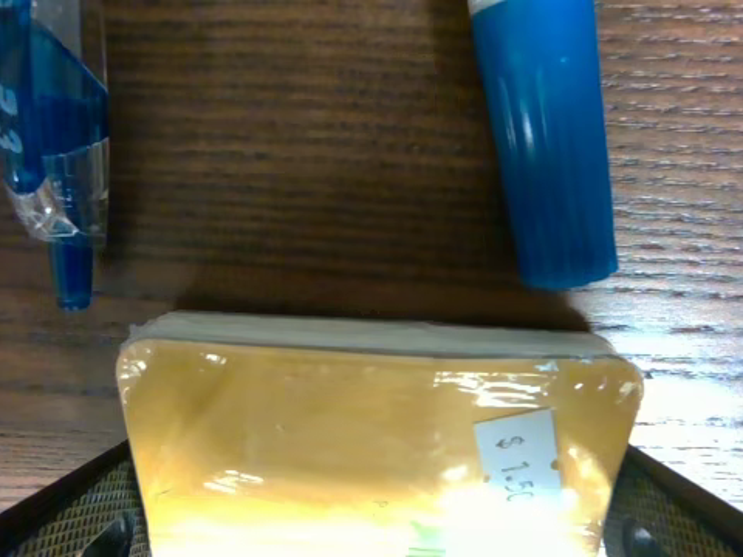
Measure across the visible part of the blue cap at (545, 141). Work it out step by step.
Physical span ~ 1.4 cm
Edges: (497, 146), (603, 136)
Span in the image = sqrt((603 - 497)**2 + (146 - 136)**2) = 106 px
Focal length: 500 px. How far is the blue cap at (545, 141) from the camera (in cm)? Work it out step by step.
Depth = focal length * physical span / span in the image = 500 * 1.4 / 106 = 6.6 cm
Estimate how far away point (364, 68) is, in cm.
7.6
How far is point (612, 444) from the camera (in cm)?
7.5
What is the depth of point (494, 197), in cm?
8.1
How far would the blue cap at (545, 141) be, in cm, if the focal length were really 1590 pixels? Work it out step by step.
Depth = focal length * physical span / span in the image = 1590 * 1.4 / 106 = 21.0 cm
